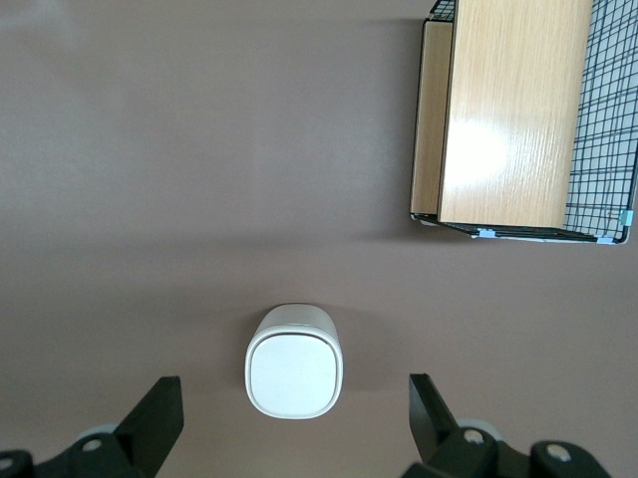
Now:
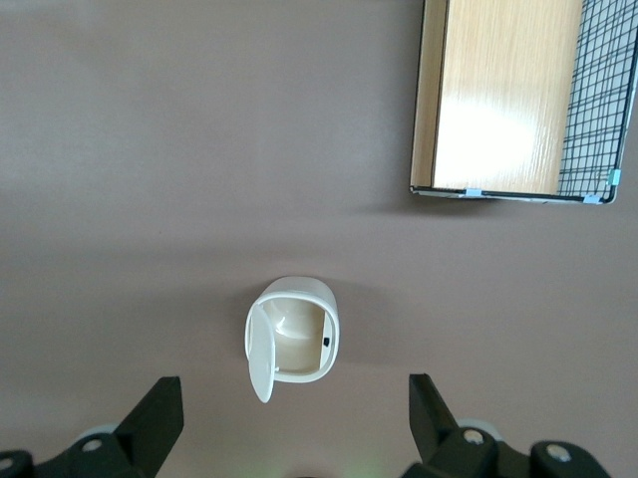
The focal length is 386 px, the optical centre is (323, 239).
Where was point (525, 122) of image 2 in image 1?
[532, 156]
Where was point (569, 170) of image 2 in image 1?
[576, 205]
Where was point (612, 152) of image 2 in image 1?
[624, 192]
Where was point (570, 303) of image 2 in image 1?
[569, 327]
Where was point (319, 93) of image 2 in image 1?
[317, 117]
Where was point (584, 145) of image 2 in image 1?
[592, 181]
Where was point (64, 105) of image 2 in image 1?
[46, 127]
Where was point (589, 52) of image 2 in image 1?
[596, 88]
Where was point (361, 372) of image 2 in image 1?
[361, 401]
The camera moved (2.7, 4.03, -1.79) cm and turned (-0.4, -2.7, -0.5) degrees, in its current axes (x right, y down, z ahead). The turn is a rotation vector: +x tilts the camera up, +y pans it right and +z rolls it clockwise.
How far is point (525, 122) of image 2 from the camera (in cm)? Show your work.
In image 1: (532, 156)
Lens distortion: small
Corrected for the turn = (532, 156) rotated by (0.4, 2.7, 0.5) degrees = (557, 153)
Shift in x = 557 − 525 = 32 px
Pixels from centre = 557 − 323 = 234 px
Depth = (focal length × move right − pixels from centre × move ahead) ÷ shift = (386 × 2.7 − 234 × (-1.79)) ÷ 32 = (1042.2 − (-418.86)) ÷ 32 = 1461.06 ÷ 32 = 45.7 cm
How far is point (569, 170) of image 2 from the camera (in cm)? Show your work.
In image 1: (576, 205)
Lens distortion: small
Corrected for the turn = (576, 205) rotated by (0.4, 2.7, 0.5) degrees = (603, 203)
Shift in x = 603 − 569 = 34 px
Pixels from centre = 603 − 323 = 280 px
Depth = (focal length × move right − pixels from centre × move ahead) ÷ shift = (386 × 2.7 − 280 × (-1.79)) ÷ 34 = (1042.2 − (-501.2)) ÷ 34 = 1543.4 ÷ 34 = 45.4 cm
